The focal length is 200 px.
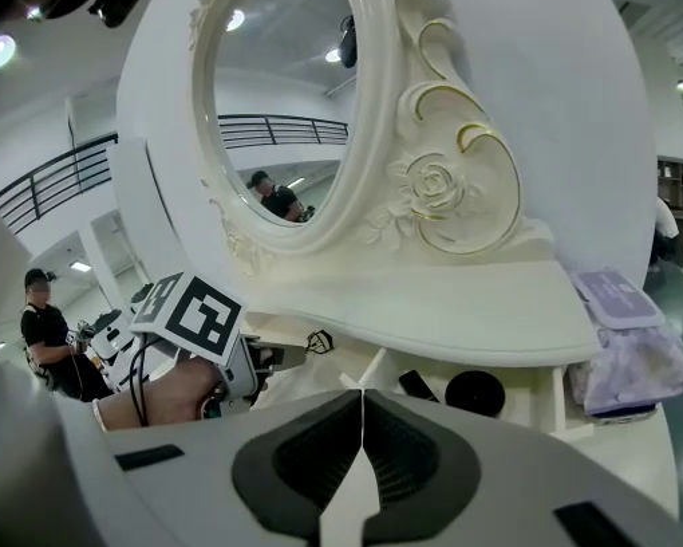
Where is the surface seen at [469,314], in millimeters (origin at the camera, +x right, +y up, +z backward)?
(102, -32, -141)

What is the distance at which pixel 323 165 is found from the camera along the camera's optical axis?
15.144 feet

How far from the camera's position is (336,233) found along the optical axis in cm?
30.2

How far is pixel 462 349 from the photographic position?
0.375ft

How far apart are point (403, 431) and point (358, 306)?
16.1 centimetres

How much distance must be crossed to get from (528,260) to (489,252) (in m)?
0.045

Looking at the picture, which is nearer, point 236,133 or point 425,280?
point 425,280

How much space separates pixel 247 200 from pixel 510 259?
53.3cm

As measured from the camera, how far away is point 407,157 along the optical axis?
0.201 metres

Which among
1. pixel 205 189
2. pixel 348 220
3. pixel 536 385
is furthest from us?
pixel 205 189

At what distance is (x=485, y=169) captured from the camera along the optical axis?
0.160m

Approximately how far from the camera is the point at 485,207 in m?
0.173

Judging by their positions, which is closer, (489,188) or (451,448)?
(451,448)

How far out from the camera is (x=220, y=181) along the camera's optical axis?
46.6cm

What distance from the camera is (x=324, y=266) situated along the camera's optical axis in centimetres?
36.3

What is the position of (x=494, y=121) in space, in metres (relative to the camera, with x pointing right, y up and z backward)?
(0.138, 0.148, -0.136)

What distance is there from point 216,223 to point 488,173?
2.186 feet
